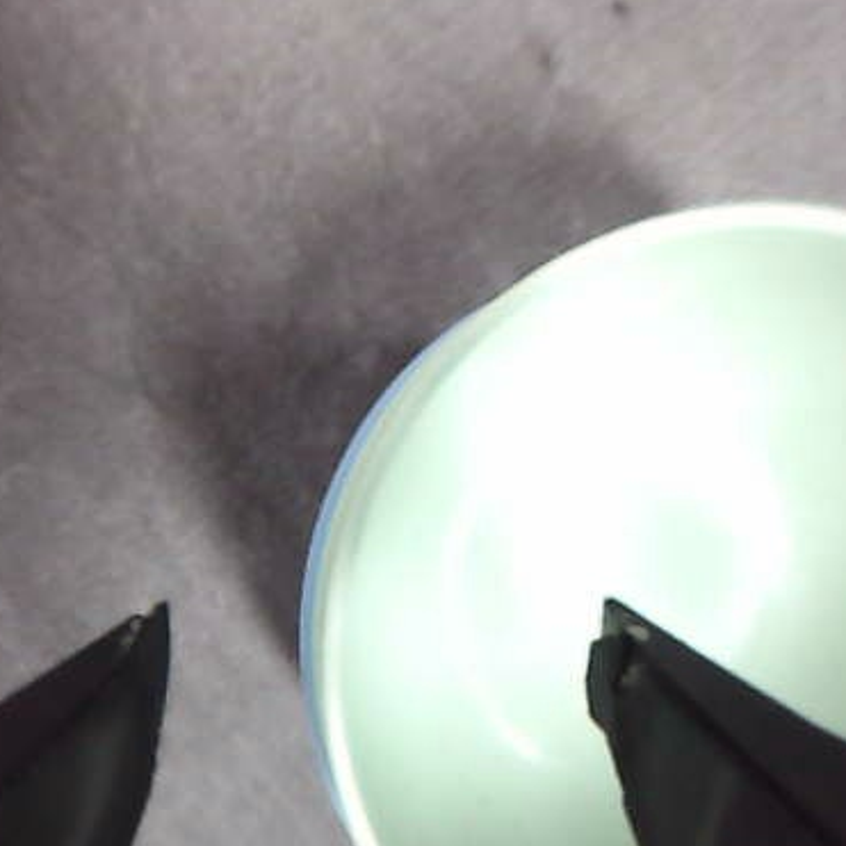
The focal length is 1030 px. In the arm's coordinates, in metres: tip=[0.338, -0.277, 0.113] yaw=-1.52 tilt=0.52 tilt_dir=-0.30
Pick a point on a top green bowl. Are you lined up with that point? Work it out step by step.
Top green bowl: pixel (710, 566)
Going straight down, the gripper lands at: (327, 616)
Offset right in the image ≈ 0.098 m
Offset up in the image ≈ 0.007 m
Image right, in the arm's axes = (cos(yaw), sin(yaw)) = (cos(-1.52), sin(-1.52)) = (0.051, -0.999)
Image up, in the arm's axes = (-sin(yaw), cos(yaw)) = (0.999, 0.051)
Move = offset right × image right + offset up × image up = 0.098 × (0.051, -0.999) + 0.007 × (0.999, 0.051) = (0.012, -0.098) m
Goal = tip + move = (0.338, -0.277) + (0.012, -0.098) = (0.350, -0.375) m
Length of the move = √(0.012² + (-0.098)²) = 0.099 m
Lined up (within 0.02 m)? 0.099 ≥ 0.02, so no
